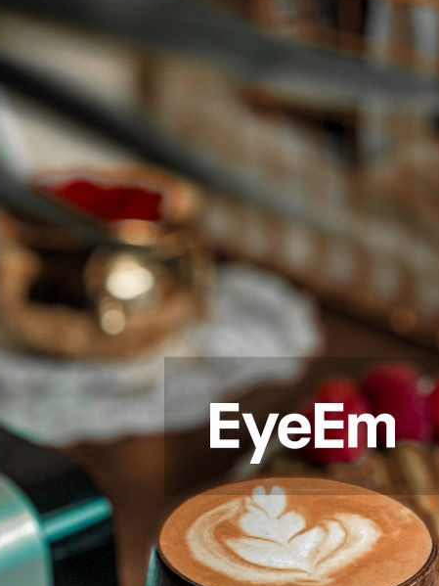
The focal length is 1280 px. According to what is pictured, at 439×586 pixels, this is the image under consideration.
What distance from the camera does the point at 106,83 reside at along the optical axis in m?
1.23

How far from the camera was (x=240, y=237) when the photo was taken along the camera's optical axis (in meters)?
1.07

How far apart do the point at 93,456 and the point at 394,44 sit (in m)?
0.38

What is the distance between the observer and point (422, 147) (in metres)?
0.88

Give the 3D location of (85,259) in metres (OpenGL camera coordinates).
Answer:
(-0.09, 0.02, -0.84)

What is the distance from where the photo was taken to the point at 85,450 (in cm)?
76

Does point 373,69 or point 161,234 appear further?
point 161,234

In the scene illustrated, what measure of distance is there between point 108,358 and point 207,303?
11 centimetres

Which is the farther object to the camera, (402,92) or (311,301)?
(311,301)

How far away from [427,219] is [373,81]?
20.8 inches

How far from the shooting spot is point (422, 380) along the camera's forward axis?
80cm

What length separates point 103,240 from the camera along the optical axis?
1.27ft

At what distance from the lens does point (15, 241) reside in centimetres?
88

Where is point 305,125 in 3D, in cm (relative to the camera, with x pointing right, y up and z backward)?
(7, 13, -100)

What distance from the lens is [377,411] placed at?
663mm

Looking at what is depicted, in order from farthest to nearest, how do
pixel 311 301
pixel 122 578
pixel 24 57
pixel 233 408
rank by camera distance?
pixel 311 301 → pixel 233 408 → pixel 122 578 → pixel 24 57

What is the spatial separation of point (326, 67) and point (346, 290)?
0.61m

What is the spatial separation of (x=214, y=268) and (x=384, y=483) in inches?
18.3

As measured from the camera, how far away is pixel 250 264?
3.47 ft

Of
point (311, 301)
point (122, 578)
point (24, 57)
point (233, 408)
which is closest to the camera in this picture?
point (24, 57)

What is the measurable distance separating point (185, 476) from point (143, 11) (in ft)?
1.32

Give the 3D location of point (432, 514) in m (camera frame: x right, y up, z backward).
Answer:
(0.09, -0.10, -0.55)

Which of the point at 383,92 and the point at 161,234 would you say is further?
the point at 161,234
